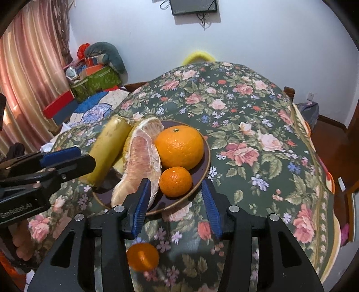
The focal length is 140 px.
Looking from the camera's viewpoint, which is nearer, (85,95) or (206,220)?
(206,220)

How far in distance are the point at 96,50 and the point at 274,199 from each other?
72.50 inches

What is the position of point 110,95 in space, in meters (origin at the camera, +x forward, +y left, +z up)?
(0.870, 0.471, 0.384)

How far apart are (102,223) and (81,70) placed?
1.833 meters

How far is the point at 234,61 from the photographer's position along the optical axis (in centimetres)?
101.3

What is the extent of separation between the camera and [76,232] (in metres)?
0.050

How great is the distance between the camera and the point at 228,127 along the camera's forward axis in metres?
0.250

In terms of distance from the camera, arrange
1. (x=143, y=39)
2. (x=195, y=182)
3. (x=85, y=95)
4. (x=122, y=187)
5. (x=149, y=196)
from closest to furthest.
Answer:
(x=149, y=196) → (x=122, y=187) → (x=195, y=182) → (x=143, y=39) → (x=85, y=95)

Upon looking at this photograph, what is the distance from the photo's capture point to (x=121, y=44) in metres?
1.155

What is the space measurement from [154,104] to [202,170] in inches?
10.43

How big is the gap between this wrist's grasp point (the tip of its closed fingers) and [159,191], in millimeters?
46

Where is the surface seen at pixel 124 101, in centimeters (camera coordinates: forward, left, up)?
(53.1, 21.2, 19.9)

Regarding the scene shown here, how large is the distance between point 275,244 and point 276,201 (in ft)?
0.433

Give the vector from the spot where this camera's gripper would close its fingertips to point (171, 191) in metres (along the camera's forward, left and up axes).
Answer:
(0.016, 0.005, -0.009)

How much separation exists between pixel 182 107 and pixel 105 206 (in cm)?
28.1

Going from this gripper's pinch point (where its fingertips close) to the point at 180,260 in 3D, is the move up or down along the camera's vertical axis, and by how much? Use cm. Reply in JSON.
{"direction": "down", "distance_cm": 7.9}

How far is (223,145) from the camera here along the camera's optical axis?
220mm

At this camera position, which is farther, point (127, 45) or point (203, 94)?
point (127, 45)

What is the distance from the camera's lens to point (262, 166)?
0.172 metres

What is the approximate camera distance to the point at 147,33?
101.9 centimetres

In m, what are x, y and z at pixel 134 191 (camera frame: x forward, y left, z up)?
(0.134, 0.043, -0.044)

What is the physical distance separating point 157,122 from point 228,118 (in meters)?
0.160

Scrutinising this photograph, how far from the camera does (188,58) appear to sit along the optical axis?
112.5 cm

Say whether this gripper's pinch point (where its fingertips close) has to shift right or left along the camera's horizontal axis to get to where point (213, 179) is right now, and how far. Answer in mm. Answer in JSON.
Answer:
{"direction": "right", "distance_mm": 47}

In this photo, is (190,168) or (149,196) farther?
(190,168)

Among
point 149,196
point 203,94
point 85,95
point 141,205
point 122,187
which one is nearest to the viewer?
point 141,205

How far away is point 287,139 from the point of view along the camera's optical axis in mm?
215
